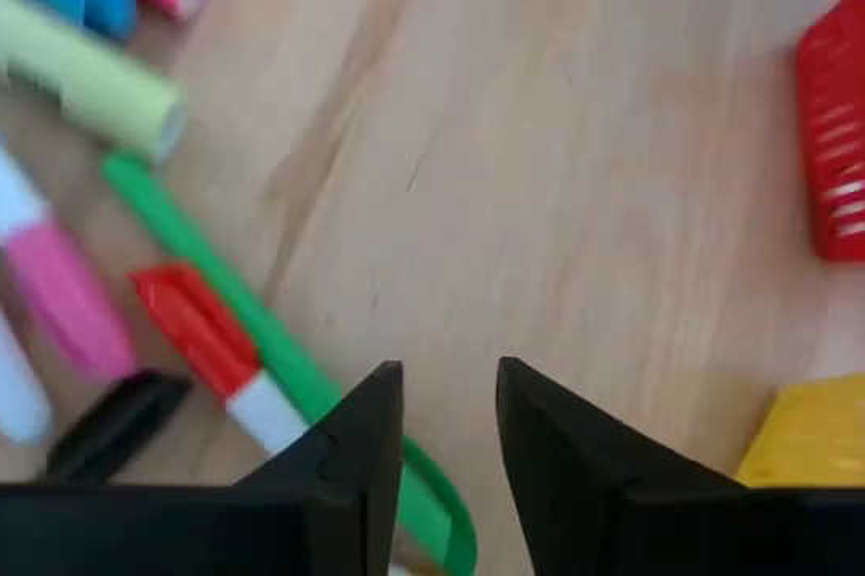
1. How far are the pincers' tips from the pink cap at [66, 304]? (in cm) Number only.
8.3
2. Tell me the distance between the camera and the thin green marker at [223, 272]. (in cm) Number only.
12.4
3. To point directly at the thin green marker at [223, 272], which way does the arm need to shift in the wrist camera view, upward or downward?
up
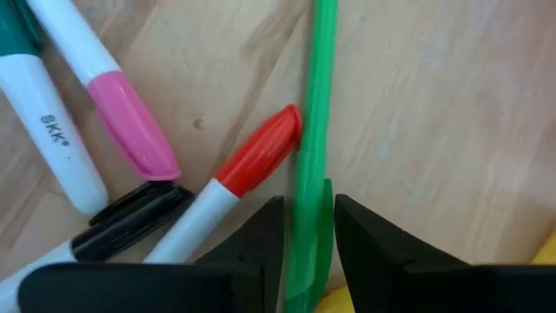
4. How far are the pincers' tips from the thin green marker at [312, 130]? (in cm) Number only.
2.9
